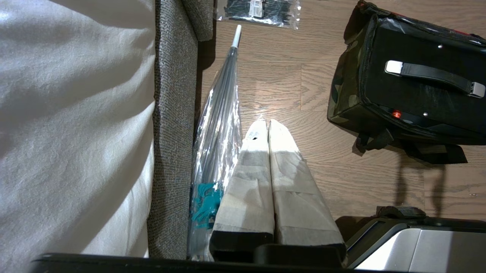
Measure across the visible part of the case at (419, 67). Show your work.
True size ~ 28.9 cm
Opposite edges: (399, 148), (431, 23)
Size in pixels = sqrt((431 - 399)**2 + (148 - 23)**2) = 129 px
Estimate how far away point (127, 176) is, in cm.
24.4
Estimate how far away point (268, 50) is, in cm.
66.7
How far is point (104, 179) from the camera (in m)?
0.205
